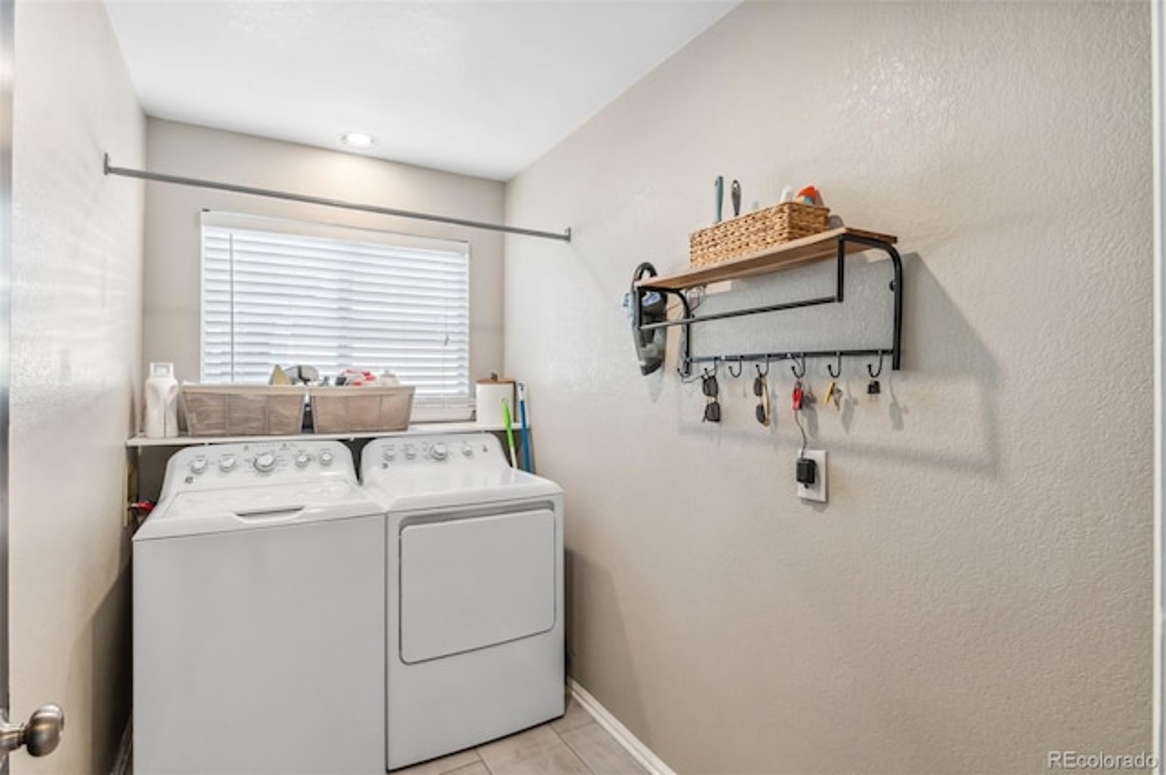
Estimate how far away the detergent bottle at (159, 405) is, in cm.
219.9
